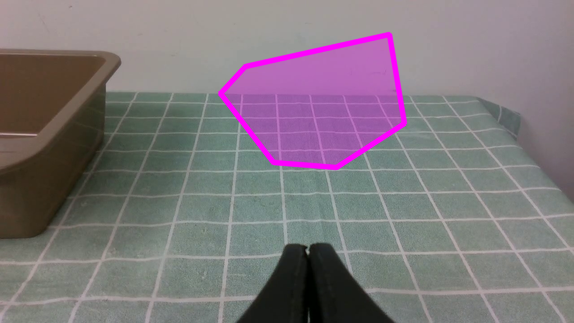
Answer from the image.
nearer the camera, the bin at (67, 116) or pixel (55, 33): the bin at (67, 116)
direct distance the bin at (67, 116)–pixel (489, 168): 42.6 cm
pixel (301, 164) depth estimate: 44.5 cm
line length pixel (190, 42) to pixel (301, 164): 26.8 cm
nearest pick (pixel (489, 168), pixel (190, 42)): pixel (489, 168)
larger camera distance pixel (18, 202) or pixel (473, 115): pixel (473, 115)
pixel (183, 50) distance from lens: 58.3 cm
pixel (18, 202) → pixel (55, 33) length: 35.3 cm
